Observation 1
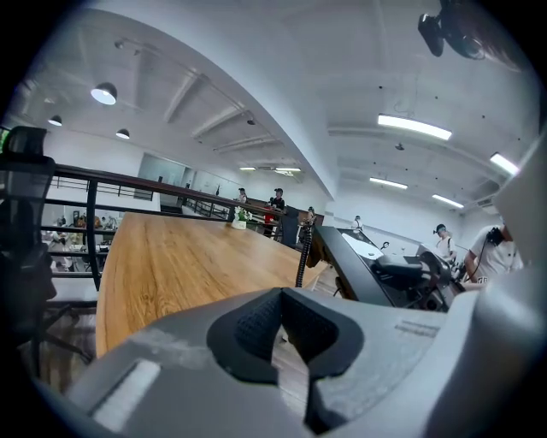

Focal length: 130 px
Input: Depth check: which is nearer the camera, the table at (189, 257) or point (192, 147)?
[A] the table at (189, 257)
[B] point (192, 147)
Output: A
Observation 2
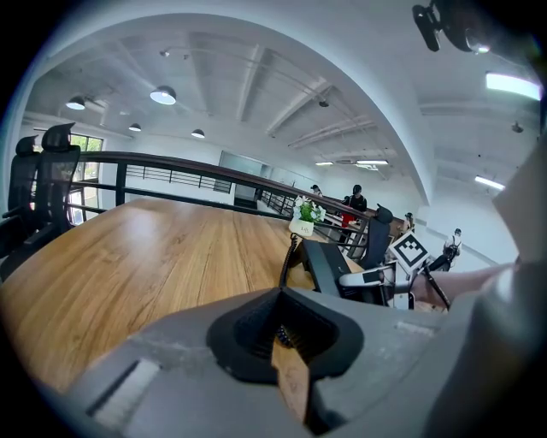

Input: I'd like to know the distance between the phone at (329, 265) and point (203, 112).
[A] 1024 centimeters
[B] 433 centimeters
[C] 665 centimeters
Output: C
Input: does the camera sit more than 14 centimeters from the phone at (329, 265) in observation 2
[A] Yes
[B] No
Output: A
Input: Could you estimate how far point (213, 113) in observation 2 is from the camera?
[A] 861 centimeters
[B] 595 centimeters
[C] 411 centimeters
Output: C
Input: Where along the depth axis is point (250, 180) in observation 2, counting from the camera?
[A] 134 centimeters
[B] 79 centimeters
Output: B
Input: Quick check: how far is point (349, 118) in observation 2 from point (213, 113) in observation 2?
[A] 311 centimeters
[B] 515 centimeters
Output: B
